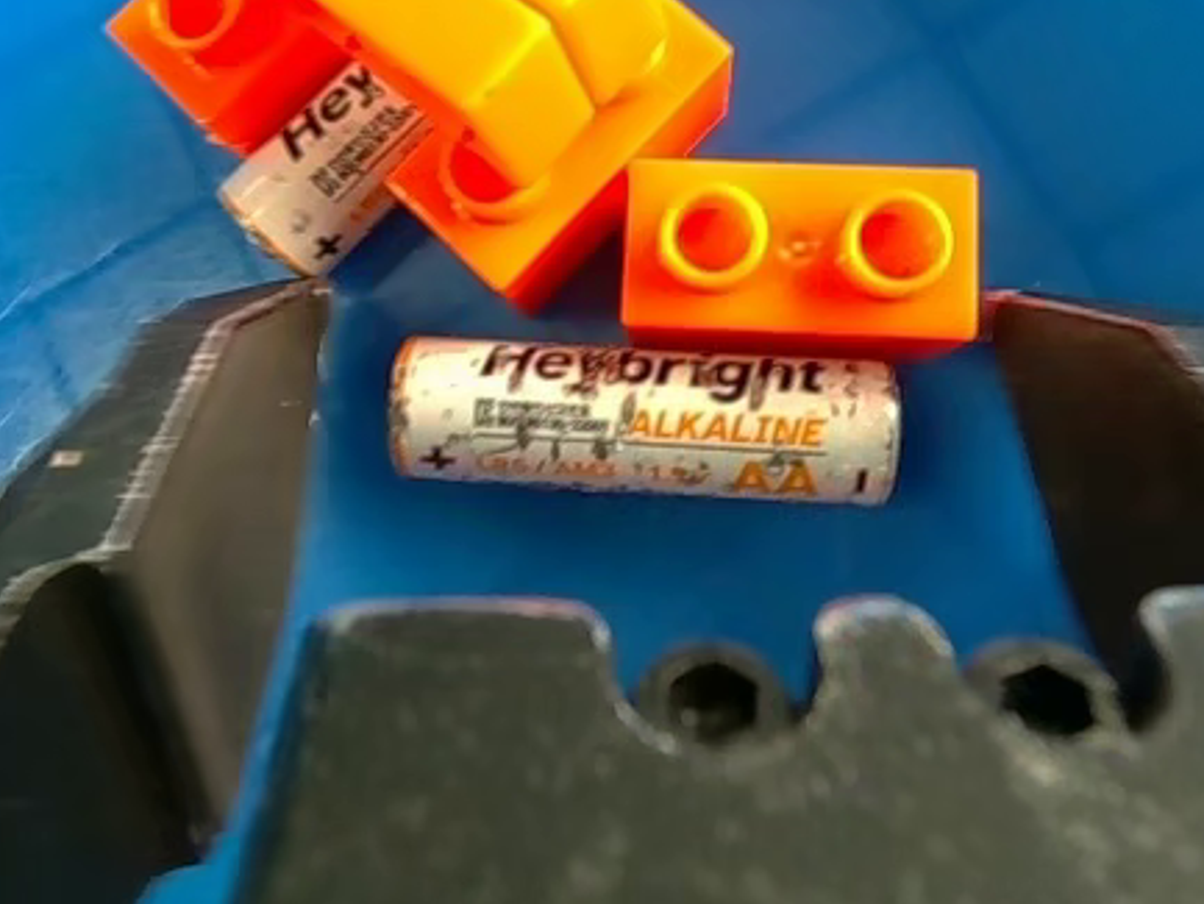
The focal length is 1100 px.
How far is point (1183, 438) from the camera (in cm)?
7.5
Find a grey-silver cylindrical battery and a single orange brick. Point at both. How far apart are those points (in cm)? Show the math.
Grey-silver cylindrical battery: at (649, 424), depth ≈ 10.1 cm
Single orange brick: at (804, 257), depth ≈ 9.7 cm
Gap across the image ≈ 2.0 cm
Depth gap = 10.1 - 9.7 = 0.4 cm
Distance = √(gap across the image² + depth gap²) = √(2.0² + 0.4²) = 2.0 cm
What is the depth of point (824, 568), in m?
0.108
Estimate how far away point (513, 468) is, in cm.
10.4
